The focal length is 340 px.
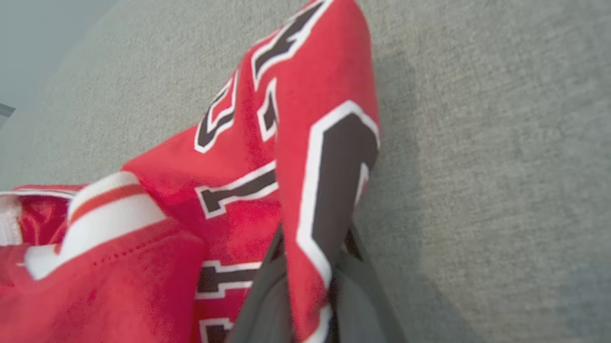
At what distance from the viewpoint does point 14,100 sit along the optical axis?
2.994 ft

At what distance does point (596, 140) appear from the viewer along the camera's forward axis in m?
0.08

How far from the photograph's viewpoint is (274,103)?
0.292 ft

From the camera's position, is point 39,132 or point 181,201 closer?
point 181,201

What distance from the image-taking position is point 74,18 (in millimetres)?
688

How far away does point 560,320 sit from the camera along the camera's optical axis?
78 millimetres

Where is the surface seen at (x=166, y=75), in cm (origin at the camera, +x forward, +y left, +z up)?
(20.3, 8.2, 5.7)

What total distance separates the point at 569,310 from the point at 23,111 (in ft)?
1.80

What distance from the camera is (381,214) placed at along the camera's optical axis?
0.11m

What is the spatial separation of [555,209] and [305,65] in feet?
0.23

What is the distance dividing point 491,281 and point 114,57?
29.0 centimetres

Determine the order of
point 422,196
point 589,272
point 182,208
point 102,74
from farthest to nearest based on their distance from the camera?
point 102,74 > point 182,208 > point 422,196 > point 589,272

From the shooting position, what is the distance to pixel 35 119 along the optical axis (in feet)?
1.19

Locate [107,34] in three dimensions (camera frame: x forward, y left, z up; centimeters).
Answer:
(29.4, 17.1, 11.9)

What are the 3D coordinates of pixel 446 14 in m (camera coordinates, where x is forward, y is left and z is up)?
(0.113, -0.046, 0.052)

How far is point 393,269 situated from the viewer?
4.02 inches

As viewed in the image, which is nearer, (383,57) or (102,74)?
(383,57)

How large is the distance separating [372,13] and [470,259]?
0.306 feet

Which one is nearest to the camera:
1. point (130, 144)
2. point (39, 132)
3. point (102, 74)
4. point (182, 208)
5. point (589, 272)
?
point (589, 272)

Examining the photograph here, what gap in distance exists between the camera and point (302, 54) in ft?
0.28

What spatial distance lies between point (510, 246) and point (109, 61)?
0.29 metres

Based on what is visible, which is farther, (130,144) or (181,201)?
(130,144)

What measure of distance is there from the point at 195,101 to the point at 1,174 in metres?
0.38
